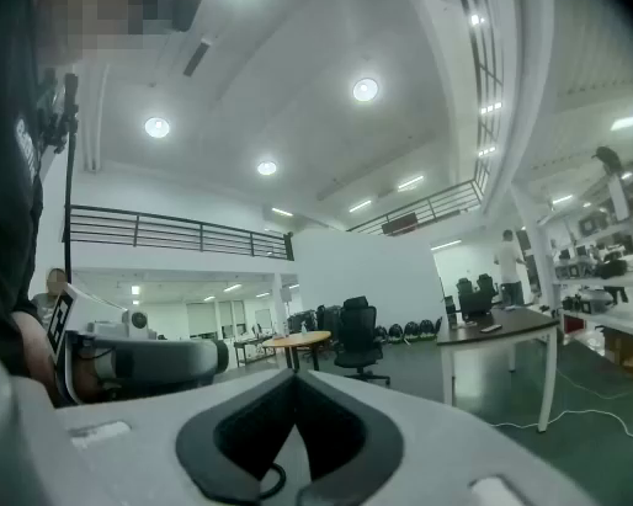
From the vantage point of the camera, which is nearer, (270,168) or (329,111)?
(329,111)

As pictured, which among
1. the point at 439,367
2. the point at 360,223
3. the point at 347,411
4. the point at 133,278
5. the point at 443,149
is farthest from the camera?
the point at 360,223

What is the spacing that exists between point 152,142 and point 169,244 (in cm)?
238.2

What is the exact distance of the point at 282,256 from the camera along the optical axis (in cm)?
600.6

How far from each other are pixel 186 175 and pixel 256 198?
227.8cm

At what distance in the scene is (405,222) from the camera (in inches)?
227.44

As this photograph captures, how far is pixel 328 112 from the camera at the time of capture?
382.7 centimetres

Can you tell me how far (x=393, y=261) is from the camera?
4509mm

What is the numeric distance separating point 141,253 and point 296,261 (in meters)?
4.429

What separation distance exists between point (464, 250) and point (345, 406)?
6.981 meters

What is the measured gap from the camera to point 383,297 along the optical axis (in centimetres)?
437.4

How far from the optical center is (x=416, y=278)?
4103 millimetres

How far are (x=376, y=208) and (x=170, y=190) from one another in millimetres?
6391

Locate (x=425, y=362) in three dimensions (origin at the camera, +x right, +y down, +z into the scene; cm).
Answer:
(173.3, 164.0, 239.9)

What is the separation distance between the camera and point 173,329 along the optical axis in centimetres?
423.4

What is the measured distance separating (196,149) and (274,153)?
1914 millimetres

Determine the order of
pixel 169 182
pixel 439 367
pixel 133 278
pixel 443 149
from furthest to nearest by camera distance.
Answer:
pixel 443 149 > pixel 169 182 > pixel 133 278 > pixel 439 367

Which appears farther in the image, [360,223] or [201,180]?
[360,223]

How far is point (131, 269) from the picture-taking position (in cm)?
263.5

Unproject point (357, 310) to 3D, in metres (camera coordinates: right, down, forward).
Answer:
(0.593, 0.807, 2.527)

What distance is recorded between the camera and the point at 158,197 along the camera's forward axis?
11.559 ft

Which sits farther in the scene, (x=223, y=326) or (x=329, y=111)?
(x=223, y=326)

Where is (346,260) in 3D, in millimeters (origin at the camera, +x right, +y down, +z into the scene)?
(845, 200, 5182)
